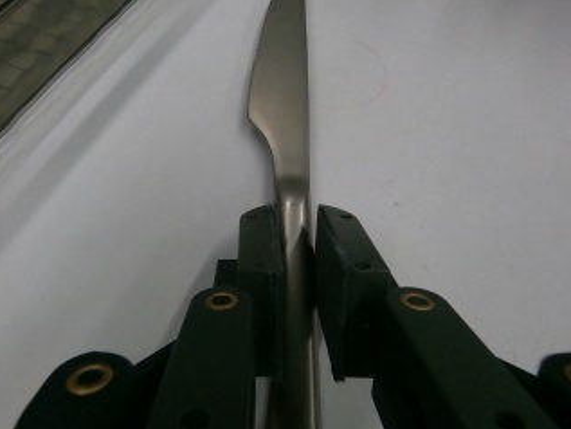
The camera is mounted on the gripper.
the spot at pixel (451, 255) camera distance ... 11.9 centimetres.
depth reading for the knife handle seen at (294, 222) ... 10.1 centimetres.
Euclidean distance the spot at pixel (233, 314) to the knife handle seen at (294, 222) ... 4.1 centimetres.
